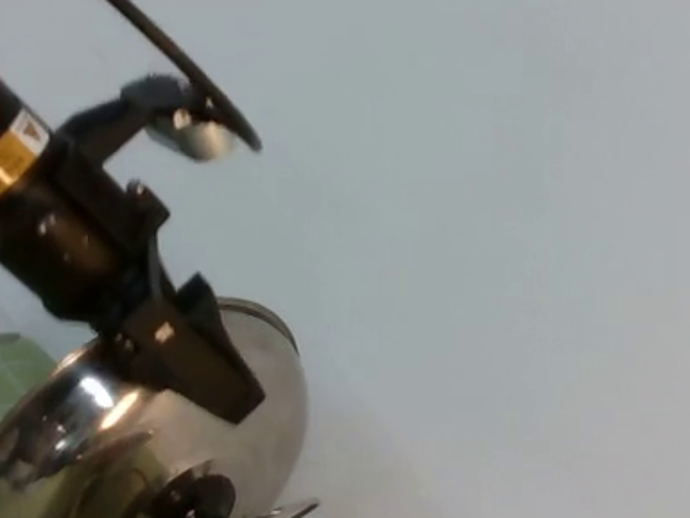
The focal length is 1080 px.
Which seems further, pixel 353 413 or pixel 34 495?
pixel 353 413

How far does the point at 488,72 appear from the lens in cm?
62.1

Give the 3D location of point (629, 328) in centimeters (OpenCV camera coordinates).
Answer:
(15.5, 3.8, 58.8)

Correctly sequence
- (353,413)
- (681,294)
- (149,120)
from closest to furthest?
(149,120) → (681,294) → (353,413)

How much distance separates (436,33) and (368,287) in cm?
16.5

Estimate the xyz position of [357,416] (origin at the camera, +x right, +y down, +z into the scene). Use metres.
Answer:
(0.008, 0.104, 0.715)

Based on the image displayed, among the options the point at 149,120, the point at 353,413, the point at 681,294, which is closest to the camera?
the point at 149,120

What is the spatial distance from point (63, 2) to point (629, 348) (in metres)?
0.484

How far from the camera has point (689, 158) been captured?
0.558 meters

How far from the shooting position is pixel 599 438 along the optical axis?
607 millimetres

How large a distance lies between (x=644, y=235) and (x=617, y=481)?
140 mm

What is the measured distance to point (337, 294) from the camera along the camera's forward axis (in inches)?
28.02

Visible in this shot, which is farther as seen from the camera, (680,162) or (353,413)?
(353,413)

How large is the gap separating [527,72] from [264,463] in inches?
10.21

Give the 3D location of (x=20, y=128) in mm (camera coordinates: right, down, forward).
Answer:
(-125, -50, 426)

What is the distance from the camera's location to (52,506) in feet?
1.726

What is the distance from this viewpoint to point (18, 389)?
81.4cm

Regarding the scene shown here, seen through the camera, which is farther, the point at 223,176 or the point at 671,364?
the point at 223,176

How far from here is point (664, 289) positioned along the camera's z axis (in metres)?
0.574

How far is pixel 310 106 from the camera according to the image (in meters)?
0.702

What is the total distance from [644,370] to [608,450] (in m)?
0.053

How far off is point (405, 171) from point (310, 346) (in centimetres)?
14.4

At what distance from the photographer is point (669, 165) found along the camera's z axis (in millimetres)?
564
